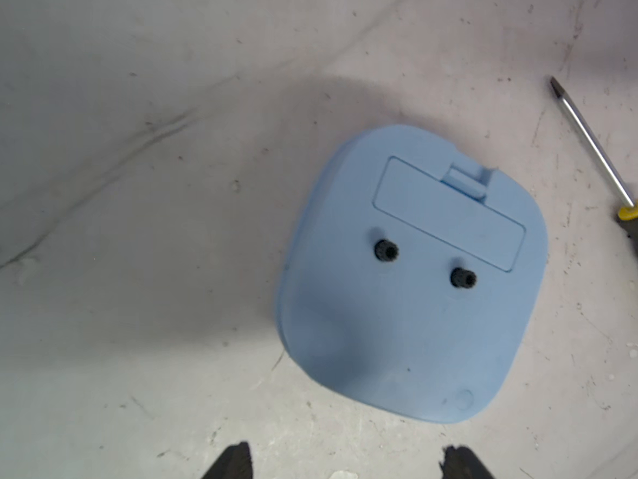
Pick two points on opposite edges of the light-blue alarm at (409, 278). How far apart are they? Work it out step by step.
Physical size ≈ 8.6 cm
Opposite edges: (361, 402), (460, 152)
Apparent size = √((460 - 361)² + (402 - 152)²) = 269 px
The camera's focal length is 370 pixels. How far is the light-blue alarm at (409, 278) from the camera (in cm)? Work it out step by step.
Distance = focal length × physical size / apparent size = 370 × 8.6 / 269 = 11.8 cm
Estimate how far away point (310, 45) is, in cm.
14.7
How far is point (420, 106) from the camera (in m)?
0.161
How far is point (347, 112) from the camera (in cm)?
15.3
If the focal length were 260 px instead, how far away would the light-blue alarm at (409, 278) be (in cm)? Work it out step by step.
Distance = focal length × physical size / apparent size = 260 × 8.6 / 269 = 8.3 cm
